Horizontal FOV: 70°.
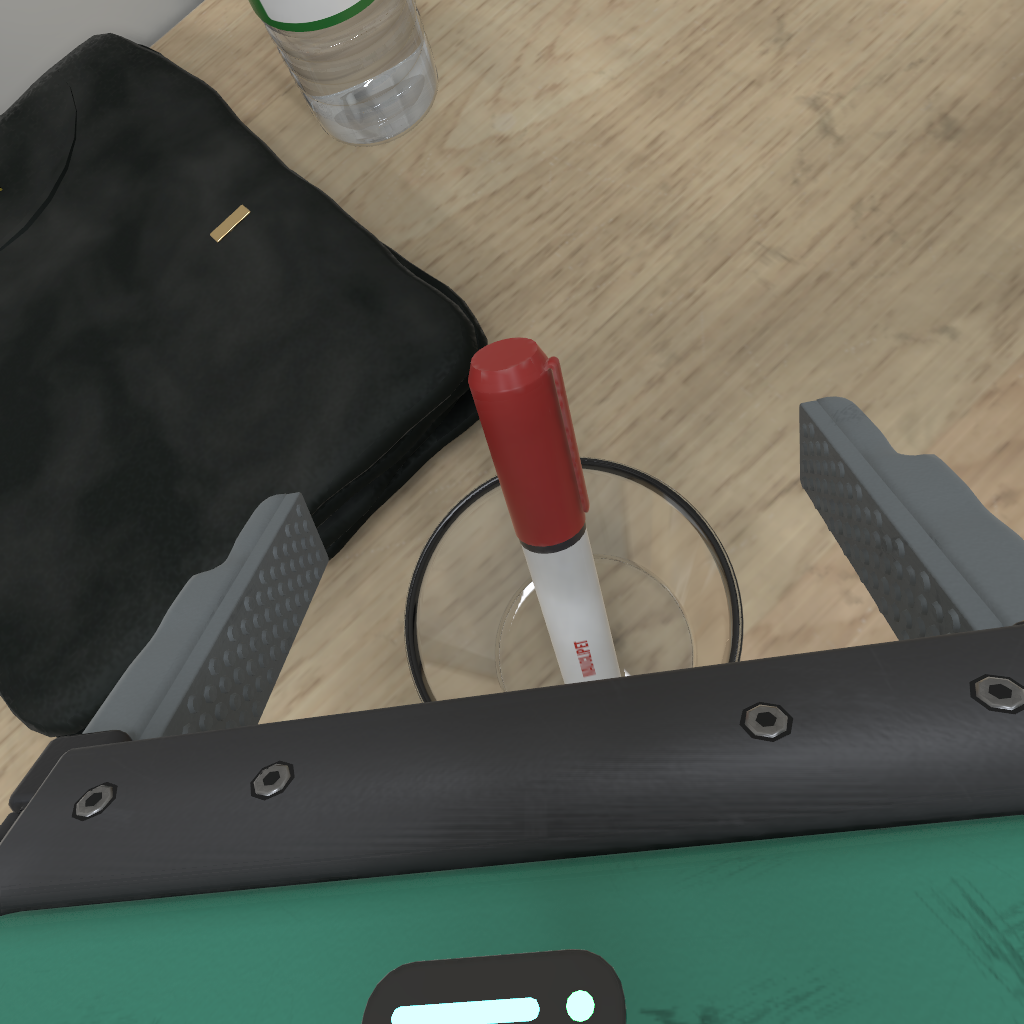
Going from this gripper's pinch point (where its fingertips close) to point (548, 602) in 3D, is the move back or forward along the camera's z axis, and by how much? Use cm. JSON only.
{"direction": "forward", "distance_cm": 2.3}

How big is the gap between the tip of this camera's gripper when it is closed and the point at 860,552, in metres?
0.067

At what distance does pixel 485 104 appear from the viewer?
339 mm

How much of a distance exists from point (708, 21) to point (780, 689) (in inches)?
14.06

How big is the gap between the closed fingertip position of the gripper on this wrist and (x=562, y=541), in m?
0.016

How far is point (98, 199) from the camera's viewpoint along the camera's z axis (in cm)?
30.7

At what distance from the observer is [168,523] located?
253 mm

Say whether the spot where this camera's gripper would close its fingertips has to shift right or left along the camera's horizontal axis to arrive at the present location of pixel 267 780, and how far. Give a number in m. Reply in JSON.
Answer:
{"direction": "left", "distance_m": 0.033}

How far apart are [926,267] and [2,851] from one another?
12.49 inches

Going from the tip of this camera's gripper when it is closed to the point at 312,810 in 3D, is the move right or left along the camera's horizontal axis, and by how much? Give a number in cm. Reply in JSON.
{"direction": "left", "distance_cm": 2.7}

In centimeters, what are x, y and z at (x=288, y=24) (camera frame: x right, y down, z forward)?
(-8.7, -19.1, 28.3)

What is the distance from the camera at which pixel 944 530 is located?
10.6 centimetres

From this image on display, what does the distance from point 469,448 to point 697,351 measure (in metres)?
0.097

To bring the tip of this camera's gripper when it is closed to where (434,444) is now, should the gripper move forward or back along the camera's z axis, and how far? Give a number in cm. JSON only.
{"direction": "forward", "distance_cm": 11.6}

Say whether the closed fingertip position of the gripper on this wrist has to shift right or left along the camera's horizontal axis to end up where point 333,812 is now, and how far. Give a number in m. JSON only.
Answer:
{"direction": "left", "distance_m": 0.025}

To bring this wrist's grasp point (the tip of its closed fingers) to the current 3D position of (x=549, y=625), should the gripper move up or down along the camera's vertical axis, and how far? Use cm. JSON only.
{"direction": "down", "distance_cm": 3.6}

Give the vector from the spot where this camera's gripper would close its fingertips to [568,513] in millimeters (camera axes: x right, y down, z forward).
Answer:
(5, 6, 5)

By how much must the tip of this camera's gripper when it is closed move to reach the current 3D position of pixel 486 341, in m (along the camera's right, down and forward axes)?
(-0.017, -0.058, 0.105)

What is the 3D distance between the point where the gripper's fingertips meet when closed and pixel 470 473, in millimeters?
123

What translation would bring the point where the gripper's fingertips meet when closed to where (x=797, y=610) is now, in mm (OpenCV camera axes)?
(90, 39, 83)
